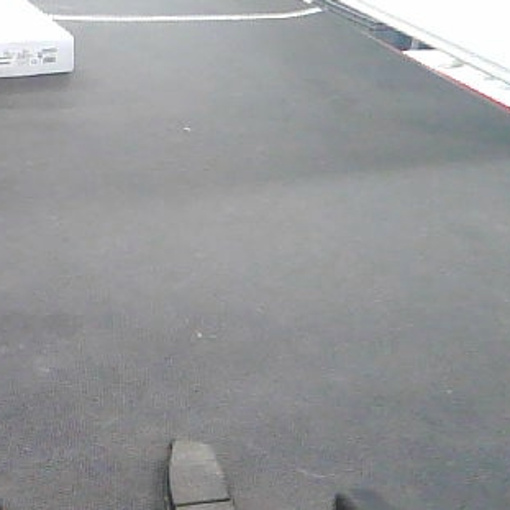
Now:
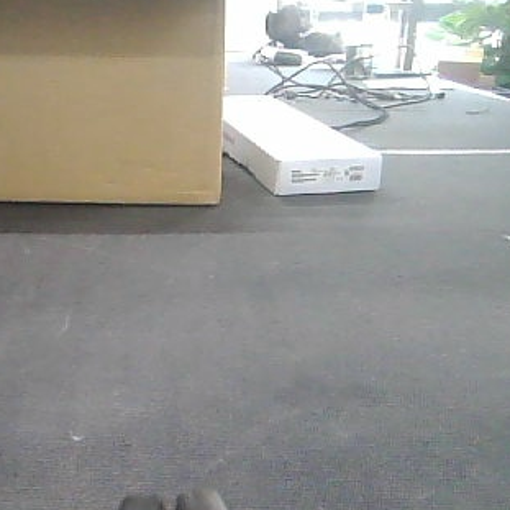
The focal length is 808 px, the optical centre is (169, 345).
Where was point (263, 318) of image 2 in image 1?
out of view
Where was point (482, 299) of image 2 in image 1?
[164, 205]
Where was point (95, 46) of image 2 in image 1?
out of view
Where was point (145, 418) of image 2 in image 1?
out of view
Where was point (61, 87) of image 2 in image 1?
out of view
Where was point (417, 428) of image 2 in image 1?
[106, 354]
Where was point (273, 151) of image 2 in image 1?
out of view
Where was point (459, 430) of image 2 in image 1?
[141, 351]
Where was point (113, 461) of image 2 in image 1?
out of view
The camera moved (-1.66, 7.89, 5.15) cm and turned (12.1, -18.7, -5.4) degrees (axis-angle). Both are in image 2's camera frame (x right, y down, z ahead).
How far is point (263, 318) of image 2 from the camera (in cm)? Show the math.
Match in image 1: out of view, so can't triangulate
Depth ≈ 64.9 cm
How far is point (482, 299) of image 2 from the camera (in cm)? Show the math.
Match in image 1: (164, 205)
Lens distortion: small
Without the rotation = (164, 205) rotated by (-12.1, 18.7, 5.4) degrees = (441, 389)
Disparity in y = 389 - 299 = 90 px
Pixels from centre = 389 - 345 = 44 px
Depth = (focal length × move down - pixels from centre × move ahead) / disparity = (808 × 7.89 - 44 × 5.15) / 90 = (6375.12 - 226.6) / 90 = 6148.52 / 90 = 68.3 cm
